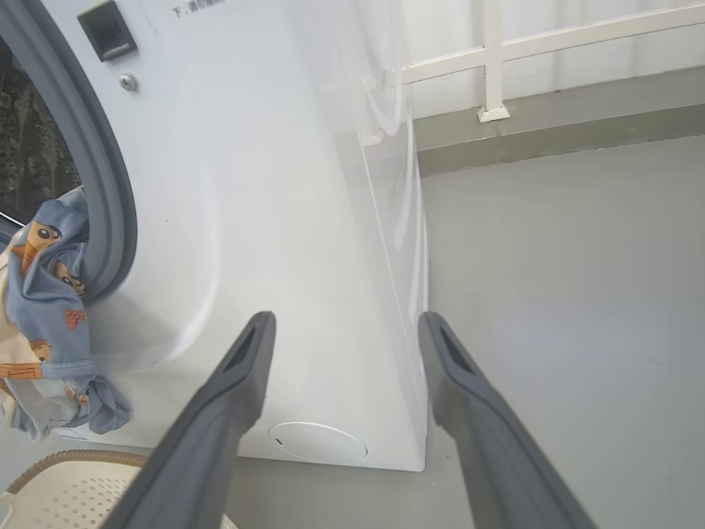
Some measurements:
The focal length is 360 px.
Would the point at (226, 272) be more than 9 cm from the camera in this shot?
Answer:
Yes.
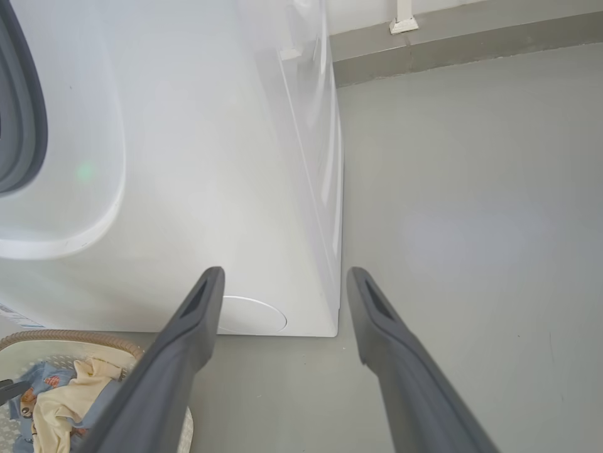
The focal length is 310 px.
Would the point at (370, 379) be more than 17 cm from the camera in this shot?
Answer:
Yes.
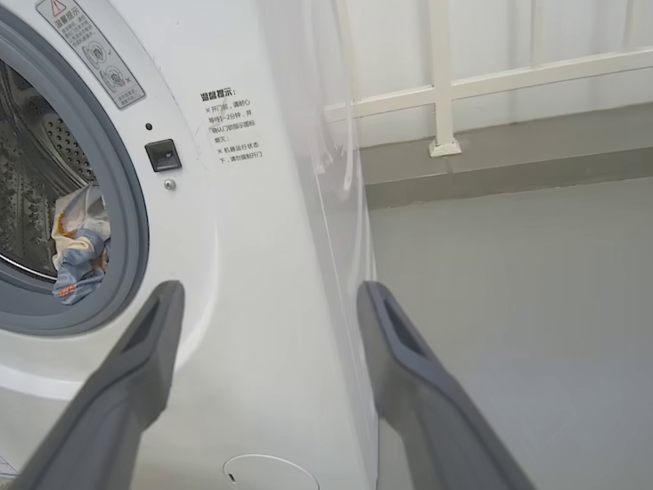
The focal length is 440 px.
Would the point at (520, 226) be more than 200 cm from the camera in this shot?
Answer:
No.
